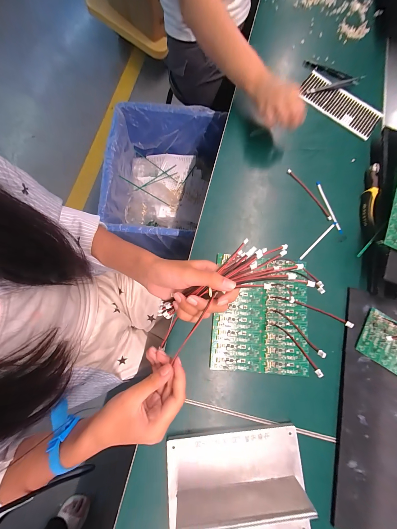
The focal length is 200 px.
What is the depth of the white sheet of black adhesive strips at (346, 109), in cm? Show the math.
Edges: (303, 82), (374, 127)
Real span parallel to the image plane ≈ 19.7 cm
Span in the image = √((374 - 303)² + (127 - 82)²) = 84 px
Distance from the camera = focal length × real span / span in the image = 200 × 19.7 / 84 = 46.9 cm
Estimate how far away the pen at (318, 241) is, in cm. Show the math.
Edges: (334, 224), (299, 260)
Real span parallel to the image plane ≈ 9.9 cm
Span in the image = √((334 - 299)² + (260 - 224)²) = 50 px
Distance from the camera = focal length × real span / span in the image = 200 × 9.9 / 50 = 39.6 cm
